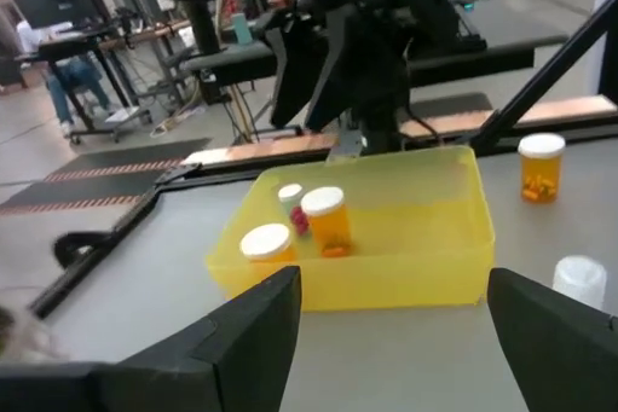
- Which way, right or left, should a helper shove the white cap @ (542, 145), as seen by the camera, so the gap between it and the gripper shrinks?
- left
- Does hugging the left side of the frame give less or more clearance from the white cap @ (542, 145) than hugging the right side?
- more
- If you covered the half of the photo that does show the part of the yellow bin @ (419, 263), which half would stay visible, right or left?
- left
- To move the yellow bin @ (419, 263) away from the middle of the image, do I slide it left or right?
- right
